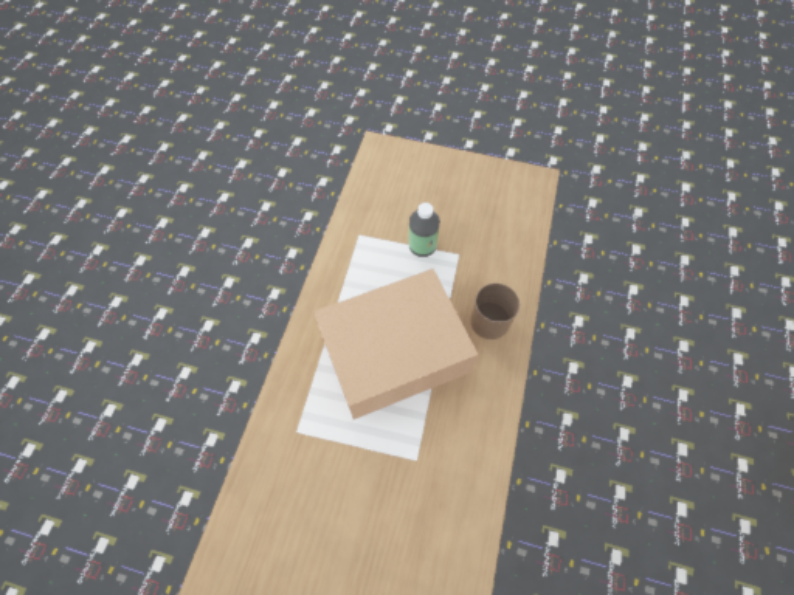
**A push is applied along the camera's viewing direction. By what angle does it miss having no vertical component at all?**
63°

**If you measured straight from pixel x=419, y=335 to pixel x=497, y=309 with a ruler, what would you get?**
0.23 m

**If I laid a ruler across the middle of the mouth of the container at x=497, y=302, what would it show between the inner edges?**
0.09 m

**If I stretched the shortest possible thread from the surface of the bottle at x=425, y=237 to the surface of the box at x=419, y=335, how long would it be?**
0.09 m

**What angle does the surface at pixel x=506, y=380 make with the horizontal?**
0°

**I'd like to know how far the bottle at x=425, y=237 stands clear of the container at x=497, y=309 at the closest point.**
0.16 m

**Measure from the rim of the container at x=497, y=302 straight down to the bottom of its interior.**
0.09 m

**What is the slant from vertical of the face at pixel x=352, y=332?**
90°

